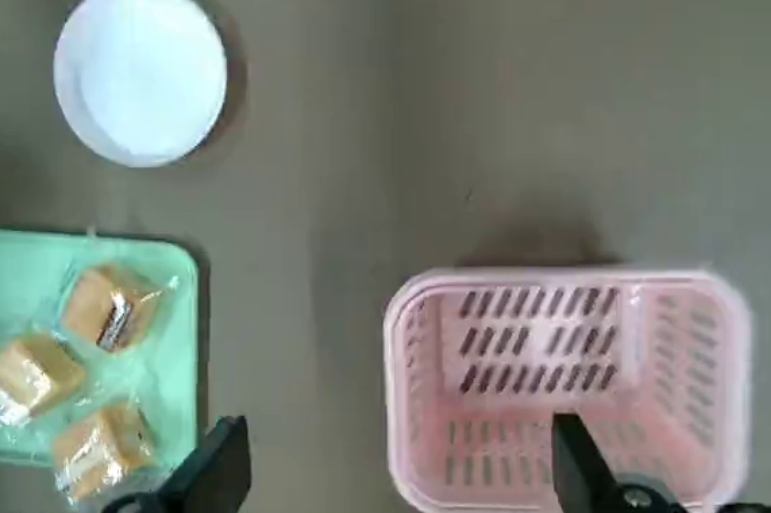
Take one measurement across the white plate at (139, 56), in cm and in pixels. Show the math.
True size ≈ 18.4 cm
Edges: (54, 73), (226, 73)
Size in the image = 226 − 54 = 172 px
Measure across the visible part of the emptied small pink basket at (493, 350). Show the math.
True size ≈ 27.7 cm
Edges: (386, 393), (748, 393)
Size in the image = 748 − 386 = 362 px
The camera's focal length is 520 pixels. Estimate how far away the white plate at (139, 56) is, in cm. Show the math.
Distance from the camera = focal length × true size ÷ size in the image = 520 × 18.4 ÷ 172 = 55.6 cm
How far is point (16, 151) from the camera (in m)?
0.57
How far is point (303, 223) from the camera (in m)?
0.55
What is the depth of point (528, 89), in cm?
52.3
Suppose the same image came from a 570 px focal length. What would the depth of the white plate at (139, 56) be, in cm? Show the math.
Distance from the camera = focal length × true size ÷ size in the image = 570 × 18.4 ÷ 172 = 61.0 cm
